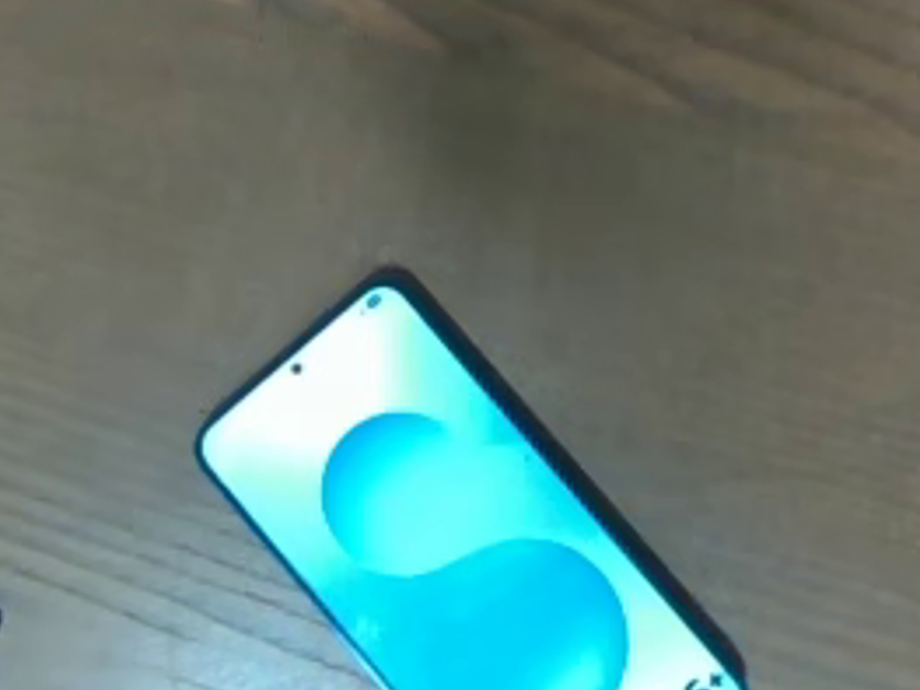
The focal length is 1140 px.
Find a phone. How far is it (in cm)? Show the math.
Pixel: (526, 632)
Edge pixels: (367, 664), (585, 477)
Span in the image = √((585 - 367)² + (664 - 477)²) = 287 px
True span ≈ 7.8 cm
Depth = focal length · true span / span in the image = 1140 · 7.8 / 287 = 31.0 cm
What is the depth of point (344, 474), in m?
0.313
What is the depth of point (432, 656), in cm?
30.8
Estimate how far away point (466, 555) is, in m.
0.310
